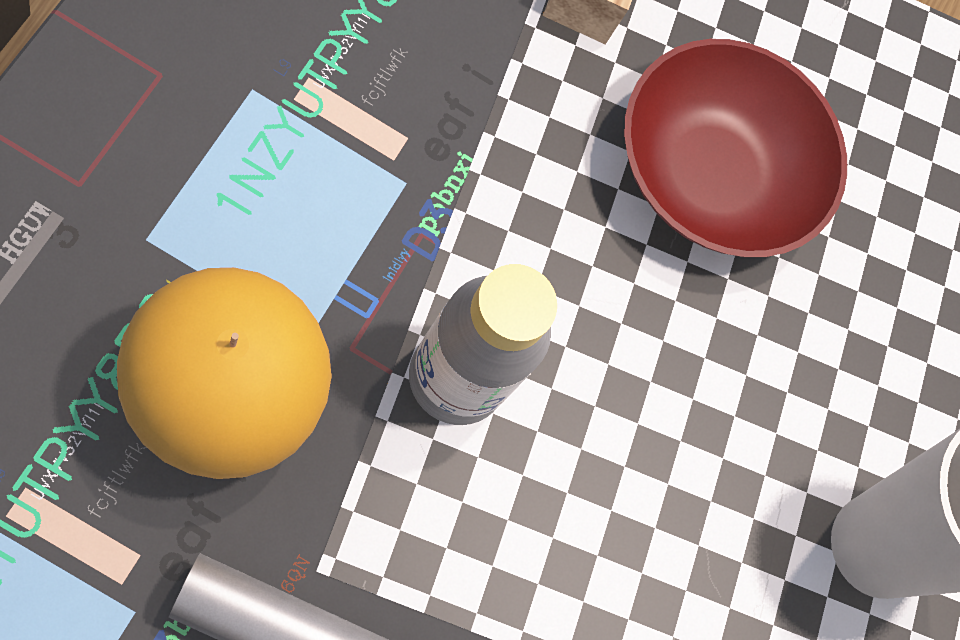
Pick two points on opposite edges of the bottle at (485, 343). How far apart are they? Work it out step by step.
True size ~ 4.1 cm
Endpoints: (445, 306), (523, 379)
Size in pixels = sqrt((523 - 445)**2 + (379 - 306)**2) = 107 px
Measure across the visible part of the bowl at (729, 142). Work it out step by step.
True size ~ 10.8 cm
Endpoints: (651, 64), (819, 232)
Size in pixels = sqrt((819 - 651)**2 + (232 - 64)**2) = 238 px
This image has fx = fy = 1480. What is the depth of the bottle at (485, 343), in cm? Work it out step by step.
Distance from the camera = focal length * true size / size in pixels = 1480 * 4.1 / 107 = 56.7 cm
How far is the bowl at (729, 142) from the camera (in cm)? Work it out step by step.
Distance from the camera = focal length * true size / size in pixels = 1480 * 10.8 / 238 = 67.2 cm
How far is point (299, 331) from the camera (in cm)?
55.7
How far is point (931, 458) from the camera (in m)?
0.57
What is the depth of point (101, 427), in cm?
59.6
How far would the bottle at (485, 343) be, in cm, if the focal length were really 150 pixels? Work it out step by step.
Distance from the camera = focal length * true size / size in pixels = 150 * 4.1 / 107 = 5.7 cm
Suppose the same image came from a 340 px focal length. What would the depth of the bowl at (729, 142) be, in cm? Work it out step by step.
Distance from the camera = focal length * true size / size in pixels = 340 * 10.8 / 238 = 15.4 cm
